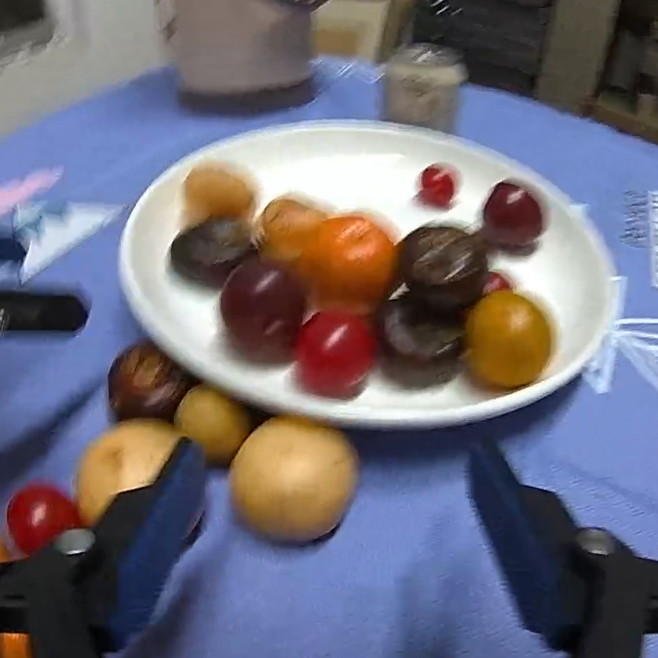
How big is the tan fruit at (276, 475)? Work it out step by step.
Physical span: about 4.1 cm
Edge pixels: (233, 462), (351, 499)
Apparent span = sqrt((351 - 233)^2 + (499 - 462)^2) = 124 px
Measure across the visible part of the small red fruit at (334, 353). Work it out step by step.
Physical span: about 3.0 cm
Edge pixels: (295, 349), (374, 359)
Apparent span = sqrt((374 - 295)^2 + (359 - 349)^2) = 80 px
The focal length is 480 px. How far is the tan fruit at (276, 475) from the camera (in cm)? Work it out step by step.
Distance from the camera = focal length * physical span / apparent span = 480 * 4.1 / 124 = 15.9 cm
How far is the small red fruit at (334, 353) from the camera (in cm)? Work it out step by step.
Distance from the camera = focal length * physical span / apparent span = 480 * 3.0 / 80 = 18.0 cm
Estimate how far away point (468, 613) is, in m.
0.137
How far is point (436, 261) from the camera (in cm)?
18.6
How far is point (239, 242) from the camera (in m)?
0.231
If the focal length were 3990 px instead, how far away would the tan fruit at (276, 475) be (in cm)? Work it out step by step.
Distance from the camera = focal length * physical span / apparent span = 3990 * 4.1 / 124 = 131.9 cm
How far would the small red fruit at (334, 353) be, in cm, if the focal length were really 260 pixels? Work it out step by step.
Distance from the camera = focal length * physical span / apparent span = 260 * 3.0 / 80 = 9.8 cm
